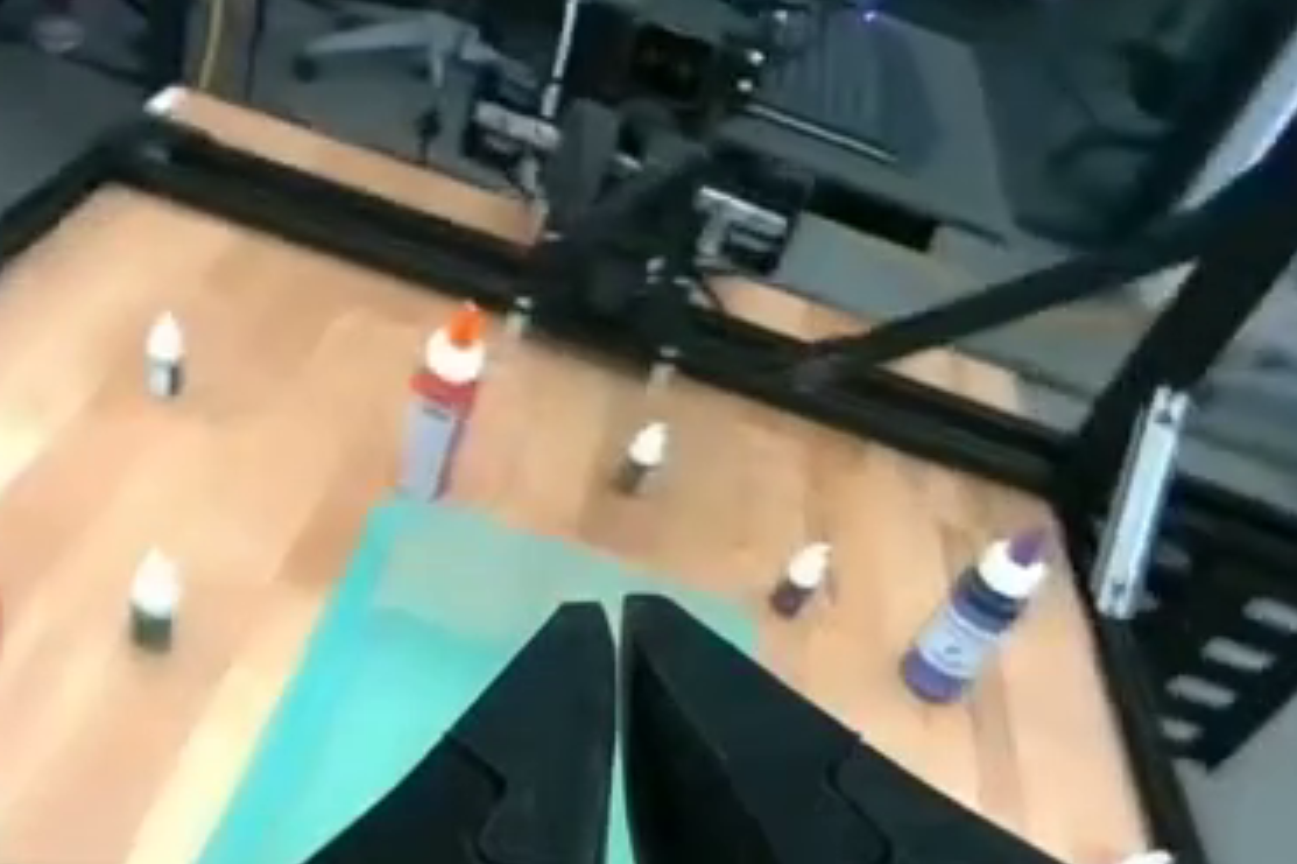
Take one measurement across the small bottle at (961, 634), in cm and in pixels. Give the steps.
Physical span ~ 10.9 cm
Edge pixels: (921, 693), (1035, 530)
Apparent span = sqrt((1035 - 921)**2 + (693 - 530)**2) = 199 px
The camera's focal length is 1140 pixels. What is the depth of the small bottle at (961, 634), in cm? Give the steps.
Distance from the camera = focal length * physical span / apparent span = 1140 * 10.9 / 199 = 62.4 cm
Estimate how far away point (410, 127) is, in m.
3.10
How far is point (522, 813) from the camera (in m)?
0.06
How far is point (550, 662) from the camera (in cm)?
8.7
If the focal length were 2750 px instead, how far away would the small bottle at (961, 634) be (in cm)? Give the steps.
Distance from the camera = focal length * physical span / apparent span = 2750 * 10.9 / 199 = 150.6 cm
